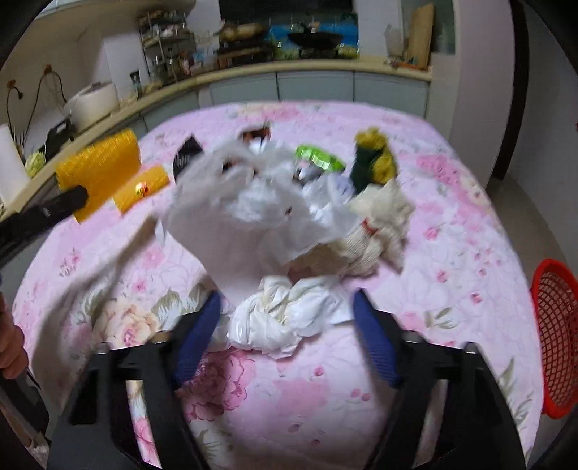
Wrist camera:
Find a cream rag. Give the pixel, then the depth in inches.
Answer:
[375, 231], 5.1 inches
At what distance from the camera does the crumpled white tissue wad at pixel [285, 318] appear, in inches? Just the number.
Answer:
4.4
